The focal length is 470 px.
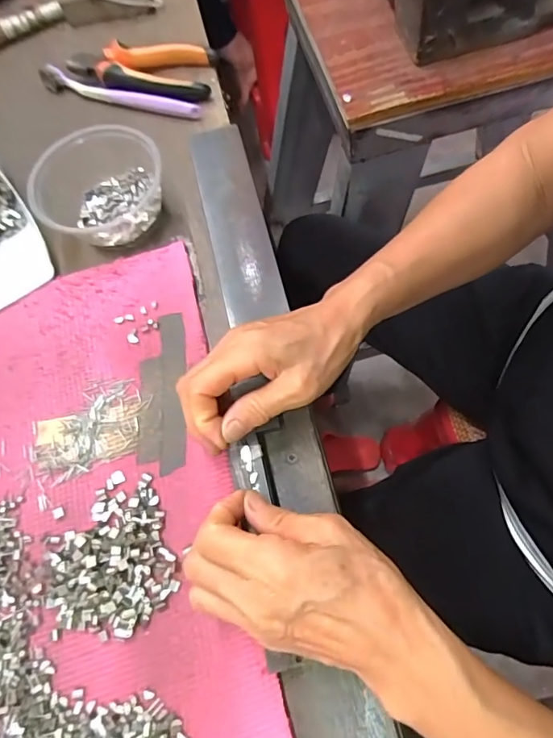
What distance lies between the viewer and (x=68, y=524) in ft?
1.114

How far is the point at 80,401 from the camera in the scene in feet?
1.219

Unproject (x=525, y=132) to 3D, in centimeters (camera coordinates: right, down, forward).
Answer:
(19.2, -18.1, 34.2)

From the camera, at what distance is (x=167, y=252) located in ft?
1.339

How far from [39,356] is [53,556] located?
0.497ft

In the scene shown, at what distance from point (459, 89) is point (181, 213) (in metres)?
0.326

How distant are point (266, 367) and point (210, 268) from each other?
0.149m

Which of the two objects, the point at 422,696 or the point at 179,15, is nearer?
the point at 422,696

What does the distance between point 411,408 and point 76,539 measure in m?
0.880

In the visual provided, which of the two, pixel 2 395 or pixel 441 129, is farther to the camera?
pixel 441 129

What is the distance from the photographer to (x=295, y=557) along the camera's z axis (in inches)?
9.40

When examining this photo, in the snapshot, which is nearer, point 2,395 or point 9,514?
point 9,514

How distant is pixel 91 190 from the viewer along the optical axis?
442 mm

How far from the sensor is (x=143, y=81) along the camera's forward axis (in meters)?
0.476

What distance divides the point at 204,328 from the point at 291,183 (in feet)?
2.238

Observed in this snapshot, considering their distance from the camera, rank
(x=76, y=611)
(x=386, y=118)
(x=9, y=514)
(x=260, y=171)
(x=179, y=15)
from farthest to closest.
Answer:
1. (x=260, y=171)
2. (x=179, y=15)
3. (x=386, y=118)
4. (x=9, y=514)
5. (x=76, y=611)

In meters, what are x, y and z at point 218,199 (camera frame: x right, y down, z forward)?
(-0.049, -0.152, 0.430)

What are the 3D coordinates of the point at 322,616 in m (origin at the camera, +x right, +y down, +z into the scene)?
(0.024, 0.121, 0.233)

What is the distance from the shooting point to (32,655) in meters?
0.314

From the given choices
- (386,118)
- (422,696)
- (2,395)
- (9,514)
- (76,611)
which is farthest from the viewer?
(386,118)

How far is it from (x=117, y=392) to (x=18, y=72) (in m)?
0.405

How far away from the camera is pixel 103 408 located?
36.6 centimetres

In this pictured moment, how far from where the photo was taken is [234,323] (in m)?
0.385
